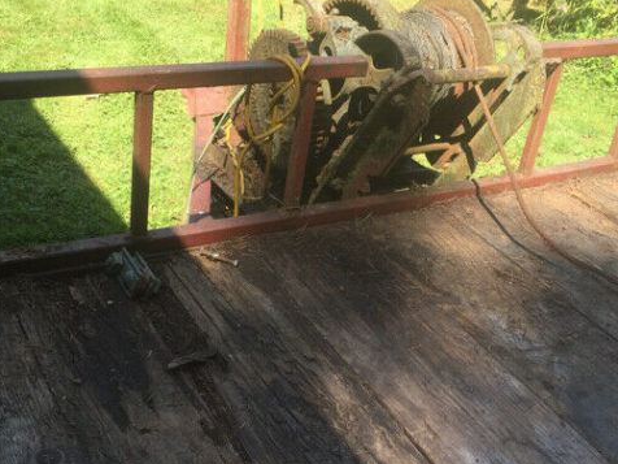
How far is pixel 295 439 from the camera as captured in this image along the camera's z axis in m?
2.68

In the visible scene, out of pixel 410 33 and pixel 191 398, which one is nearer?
pixel 191 398

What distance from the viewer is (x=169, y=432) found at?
2.62m

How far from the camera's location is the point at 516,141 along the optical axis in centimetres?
926

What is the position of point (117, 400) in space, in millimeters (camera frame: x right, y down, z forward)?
(-665, 586, 2708)

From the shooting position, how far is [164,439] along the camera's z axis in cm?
258

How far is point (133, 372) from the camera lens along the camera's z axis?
284 centimetres

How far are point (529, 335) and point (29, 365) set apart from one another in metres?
2.09

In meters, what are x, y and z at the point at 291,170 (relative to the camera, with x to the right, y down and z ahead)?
(-0.09, -0.30, 3.80)

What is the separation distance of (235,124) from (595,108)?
6.70m

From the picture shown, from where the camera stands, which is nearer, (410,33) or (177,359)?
(177,359)

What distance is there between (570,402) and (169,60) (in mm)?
7920

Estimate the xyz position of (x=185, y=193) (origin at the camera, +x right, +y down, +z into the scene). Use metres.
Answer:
(-1.16, -0.36, 7.28)

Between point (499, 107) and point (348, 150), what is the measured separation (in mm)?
1002

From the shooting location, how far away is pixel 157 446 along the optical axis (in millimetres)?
2557

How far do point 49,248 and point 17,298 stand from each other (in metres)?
0.27

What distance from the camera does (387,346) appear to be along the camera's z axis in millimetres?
3222

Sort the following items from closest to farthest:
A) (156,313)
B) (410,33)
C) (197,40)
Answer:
(156,313) → (410,33) → (197,40)

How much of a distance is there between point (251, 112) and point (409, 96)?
1.35 meters

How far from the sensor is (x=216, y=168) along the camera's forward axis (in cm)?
591

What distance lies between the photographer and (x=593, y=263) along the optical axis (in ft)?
13.6

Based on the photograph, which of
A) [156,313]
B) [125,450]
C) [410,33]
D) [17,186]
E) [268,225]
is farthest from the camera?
[17,186]

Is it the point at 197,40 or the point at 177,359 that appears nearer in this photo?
the point at 177,359
